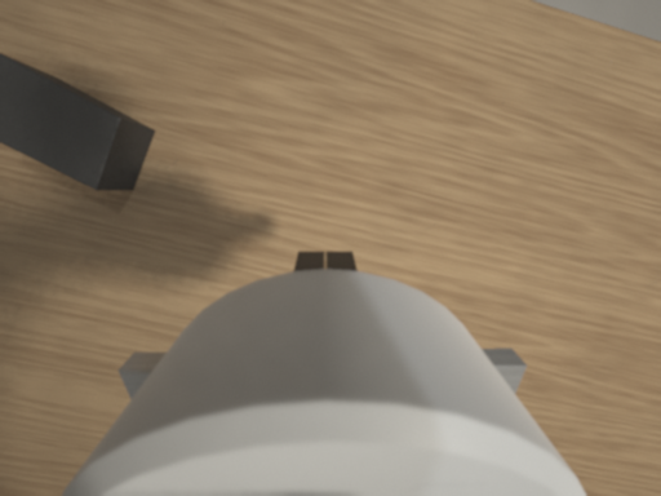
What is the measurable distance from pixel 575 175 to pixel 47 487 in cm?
53.2

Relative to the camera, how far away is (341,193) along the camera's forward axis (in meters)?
0.186

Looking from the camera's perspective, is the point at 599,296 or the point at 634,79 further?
the point at 599,296

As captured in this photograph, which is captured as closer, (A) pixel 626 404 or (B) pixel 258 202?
(B) pixel 258 202

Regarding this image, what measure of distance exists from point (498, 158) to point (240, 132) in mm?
185

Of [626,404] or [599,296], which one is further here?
[626,404]

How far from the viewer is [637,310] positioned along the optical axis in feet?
0.693

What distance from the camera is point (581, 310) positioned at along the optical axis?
210 mm

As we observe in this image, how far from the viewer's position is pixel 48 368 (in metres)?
0.213

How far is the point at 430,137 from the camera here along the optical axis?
0.179 metres

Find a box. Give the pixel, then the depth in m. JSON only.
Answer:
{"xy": [70, 128], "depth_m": 0.145}

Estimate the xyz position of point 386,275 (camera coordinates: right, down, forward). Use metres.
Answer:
(0.045, 0.022, 0.201)

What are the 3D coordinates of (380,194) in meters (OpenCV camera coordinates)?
(0.037, -0.040, 0.187)

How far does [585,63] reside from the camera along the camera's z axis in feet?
0.561

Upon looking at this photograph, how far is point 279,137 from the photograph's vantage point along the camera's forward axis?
178mm

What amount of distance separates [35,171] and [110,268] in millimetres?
82

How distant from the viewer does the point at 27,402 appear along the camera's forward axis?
22.0 cm

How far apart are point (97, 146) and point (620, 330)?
0.409 meters
